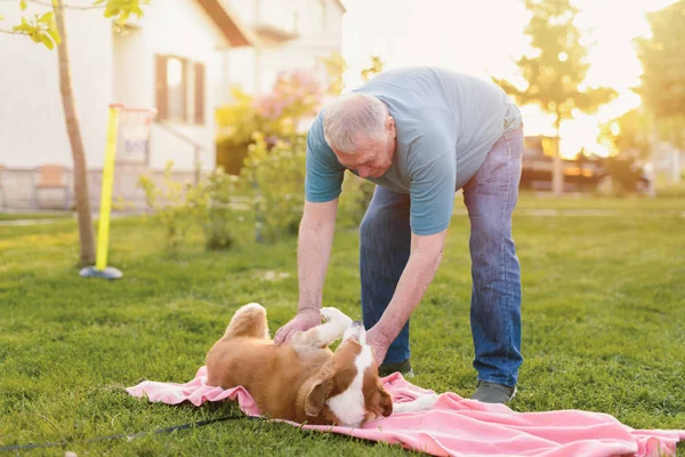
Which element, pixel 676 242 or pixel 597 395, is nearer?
pixel 597 395

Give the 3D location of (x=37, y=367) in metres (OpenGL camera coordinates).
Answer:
(-1.65, -0.75, -4.20)

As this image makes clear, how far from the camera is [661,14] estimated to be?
17750mm

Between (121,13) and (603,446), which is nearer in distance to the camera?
(603,446)

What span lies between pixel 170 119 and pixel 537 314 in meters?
12.3

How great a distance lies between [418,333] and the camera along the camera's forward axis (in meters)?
5.16

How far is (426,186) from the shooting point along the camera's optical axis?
3162mm

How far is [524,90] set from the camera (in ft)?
91.9

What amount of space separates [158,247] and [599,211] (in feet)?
37.6

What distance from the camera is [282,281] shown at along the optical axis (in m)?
6.88

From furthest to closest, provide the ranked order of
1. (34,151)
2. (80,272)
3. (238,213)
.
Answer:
1. (34,151)
2. (238,213)
3. (80,272)

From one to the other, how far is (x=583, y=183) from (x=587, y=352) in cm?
2409

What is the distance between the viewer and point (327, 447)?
3066 millimetres

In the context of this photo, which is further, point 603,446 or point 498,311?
point 498,311

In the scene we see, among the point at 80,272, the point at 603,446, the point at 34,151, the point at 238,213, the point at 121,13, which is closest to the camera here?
the point at 603,446

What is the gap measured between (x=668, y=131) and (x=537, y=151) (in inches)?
888

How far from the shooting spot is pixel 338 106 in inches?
120

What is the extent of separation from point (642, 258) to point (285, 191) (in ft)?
14.0

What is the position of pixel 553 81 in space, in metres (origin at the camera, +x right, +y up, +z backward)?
(7.44, 5.18, -27.39)

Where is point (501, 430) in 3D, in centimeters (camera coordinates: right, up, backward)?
(66, -84, -323)

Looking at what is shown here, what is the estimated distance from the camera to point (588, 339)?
5020 mm

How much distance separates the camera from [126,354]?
14.8 feet

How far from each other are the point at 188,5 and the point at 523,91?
15.2 meters
